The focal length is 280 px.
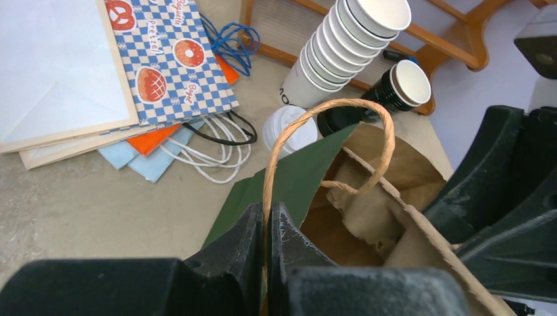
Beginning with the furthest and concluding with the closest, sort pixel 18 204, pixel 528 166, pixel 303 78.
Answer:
pixel 303 78 > pixel 18 204 > pixel 528 166

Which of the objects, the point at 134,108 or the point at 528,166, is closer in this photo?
the point at 528,166

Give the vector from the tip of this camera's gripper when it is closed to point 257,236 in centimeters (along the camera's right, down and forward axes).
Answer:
(-0.2, 0.3, -4.5)

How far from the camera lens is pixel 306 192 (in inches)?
7.33

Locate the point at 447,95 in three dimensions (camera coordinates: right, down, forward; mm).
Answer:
(420, -165, 713)

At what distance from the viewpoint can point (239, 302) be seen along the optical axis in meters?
0.065

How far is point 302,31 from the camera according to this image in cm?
59.5

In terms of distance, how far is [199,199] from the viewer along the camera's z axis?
1.342 ft

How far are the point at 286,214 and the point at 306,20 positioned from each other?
59.7 centimetres

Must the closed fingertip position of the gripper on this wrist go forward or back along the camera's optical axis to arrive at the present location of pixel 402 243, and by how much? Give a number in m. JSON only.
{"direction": "forward", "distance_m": 0.028}

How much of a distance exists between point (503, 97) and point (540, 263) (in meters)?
0.601

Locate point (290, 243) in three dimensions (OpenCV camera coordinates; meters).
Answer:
(0.003, 0.026, 0.090)

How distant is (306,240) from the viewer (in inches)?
3.63

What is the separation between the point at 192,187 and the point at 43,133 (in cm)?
18.3

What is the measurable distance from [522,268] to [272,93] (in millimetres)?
434

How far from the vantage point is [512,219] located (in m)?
0.157

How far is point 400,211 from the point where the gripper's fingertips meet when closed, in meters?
0.094

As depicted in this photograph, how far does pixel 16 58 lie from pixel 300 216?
403 mm

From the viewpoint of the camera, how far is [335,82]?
16.81 inches

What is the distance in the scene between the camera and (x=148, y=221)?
37.1 cm

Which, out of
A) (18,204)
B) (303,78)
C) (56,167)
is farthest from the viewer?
(303,78)

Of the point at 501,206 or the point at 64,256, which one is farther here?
the point at 64,256

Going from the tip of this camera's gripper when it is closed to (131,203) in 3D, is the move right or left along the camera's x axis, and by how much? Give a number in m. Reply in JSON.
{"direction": "left", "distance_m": 0.191}

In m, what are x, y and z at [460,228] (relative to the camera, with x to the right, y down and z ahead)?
(0.130, 0.049, 0.204)

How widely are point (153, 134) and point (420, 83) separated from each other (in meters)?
0.464

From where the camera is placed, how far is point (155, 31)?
0.412 m
